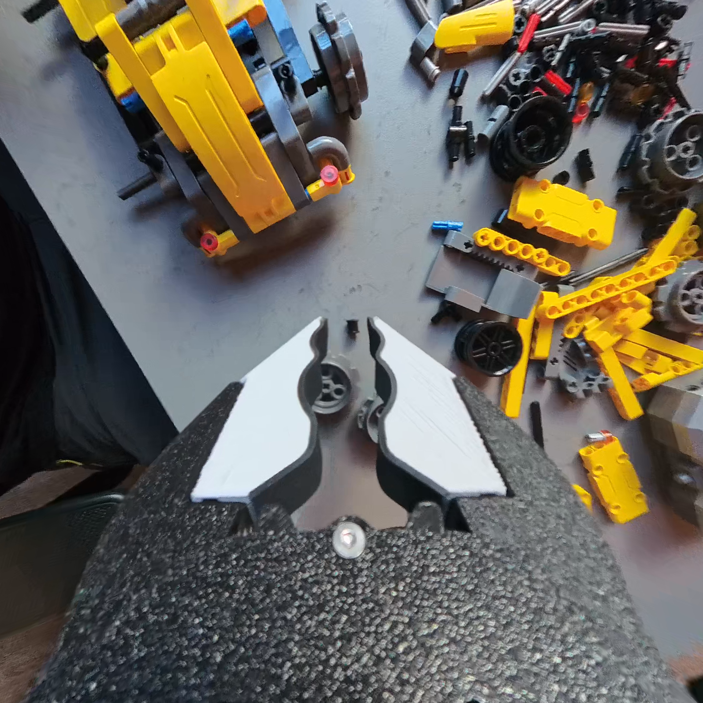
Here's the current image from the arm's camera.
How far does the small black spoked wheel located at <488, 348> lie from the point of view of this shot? 6.3 in.
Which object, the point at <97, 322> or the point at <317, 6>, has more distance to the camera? The point at <97, 322>.
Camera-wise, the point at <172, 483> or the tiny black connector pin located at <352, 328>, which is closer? The point at <172, 483>.
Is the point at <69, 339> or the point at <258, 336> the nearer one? The point at <258, 336>.
